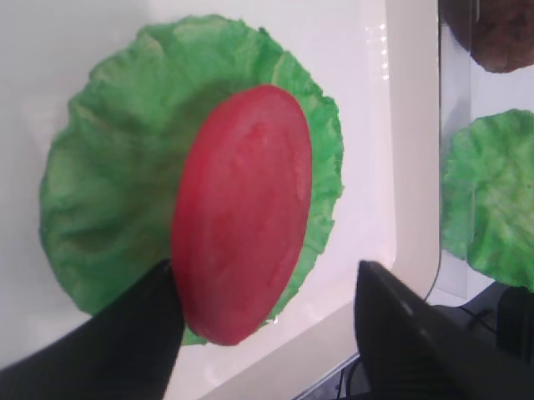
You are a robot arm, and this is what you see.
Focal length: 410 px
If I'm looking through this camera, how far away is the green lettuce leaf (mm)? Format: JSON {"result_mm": 127}
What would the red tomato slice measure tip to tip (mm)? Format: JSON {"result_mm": 77}
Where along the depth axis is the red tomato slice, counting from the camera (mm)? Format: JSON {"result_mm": 115}
